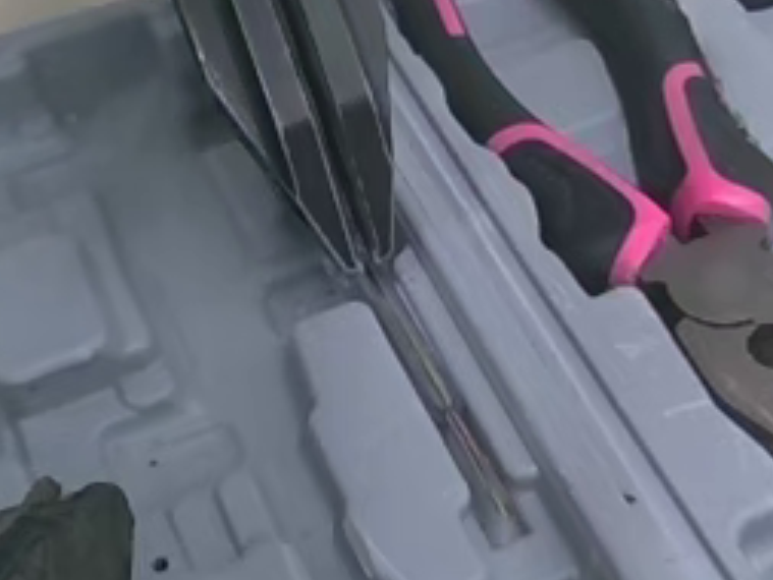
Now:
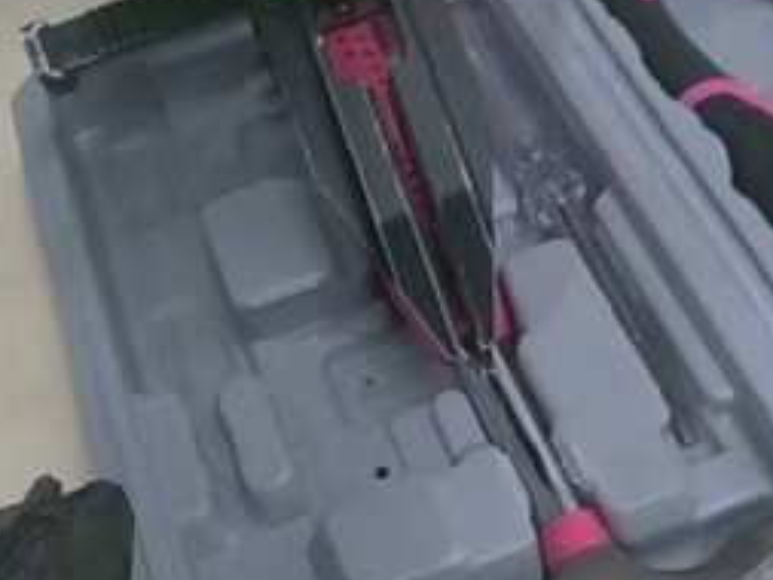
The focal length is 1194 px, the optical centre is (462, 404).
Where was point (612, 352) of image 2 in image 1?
[409, 428]
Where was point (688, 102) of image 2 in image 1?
[496, 148]
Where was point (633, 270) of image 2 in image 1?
[433, 336]
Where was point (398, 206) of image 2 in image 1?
moved
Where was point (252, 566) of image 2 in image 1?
out of view
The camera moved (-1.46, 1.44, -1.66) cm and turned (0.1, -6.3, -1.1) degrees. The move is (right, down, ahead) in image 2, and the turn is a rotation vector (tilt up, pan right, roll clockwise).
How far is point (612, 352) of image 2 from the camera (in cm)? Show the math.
Match in image 1: (409, 428)
Lens distortion: small
With the camera's turn undone = (409, 428) rotated by (-0.1, 6.3, 1.1) degrees = (540, 430)
Shift in y = 430 − 352 = 78 px
Pixels from centre = 430 − 404 = 26 px
Depth = (focal length × move down − pixels from centre × move ahead) / shift = (1194 × 1.44 − 26 × (-1.66)) / 78 = (1719.36 − (-43.16)) / 78 = 1762.52 / 78 = 22.6 cm
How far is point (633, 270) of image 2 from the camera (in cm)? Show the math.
Match in image 1: (433, 336)
Lens distortion: small
With the camera's turn undone = (433, 336) rotated by (-0.1, 6.3, 1.1) degrees = (566, 339)
Shift in y = 339 − 270 = 69 px
Pixels from centre = 339 − 404 = -65 px
Depth = (focal length × move down − pixels from centre × move ahead) / shift = (1194 × 1.44 − (-65) × (-1.66)) / 69 = (1719.36 − 107.9) / 69 = 1611.46 / 69 = 23.4 cm
